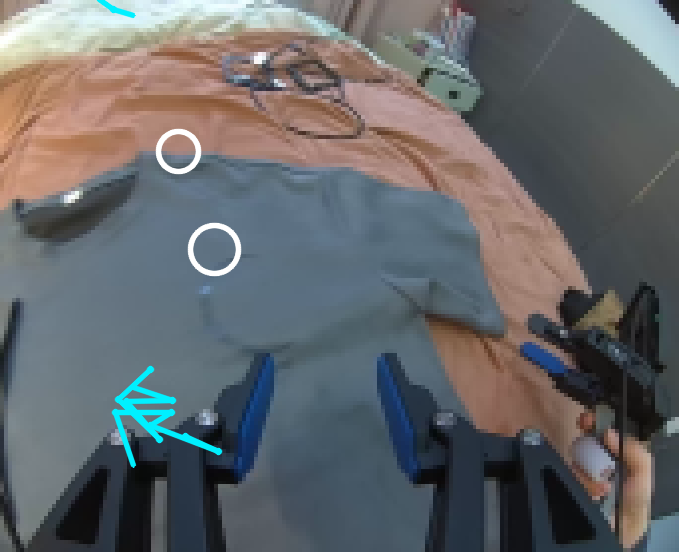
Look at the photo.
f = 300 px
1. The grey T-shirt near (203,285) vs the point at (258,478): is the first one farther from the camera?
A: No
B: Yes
B
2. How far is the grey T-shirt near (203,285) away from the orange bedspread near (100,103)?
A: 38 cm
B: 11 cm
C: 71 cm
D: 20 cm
A
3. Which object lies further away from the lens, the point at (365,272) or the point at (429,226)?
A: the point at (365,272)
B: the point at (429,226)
B
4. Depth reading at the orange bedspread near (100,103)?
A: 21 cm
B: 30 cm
B
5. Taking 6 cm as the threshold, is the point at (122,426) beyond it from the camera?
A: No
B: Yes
B
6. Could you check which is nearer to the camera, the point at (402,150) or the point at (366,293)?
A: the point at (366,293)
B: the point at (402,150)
A
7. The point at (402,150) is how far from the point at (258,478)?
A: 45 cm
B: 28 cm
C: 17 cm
A
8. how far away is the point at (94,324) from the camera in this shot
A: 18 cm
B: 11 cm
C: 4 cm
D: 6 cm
A
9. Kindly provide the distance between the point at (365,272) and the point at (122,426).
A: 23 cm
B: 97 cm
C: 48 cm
A
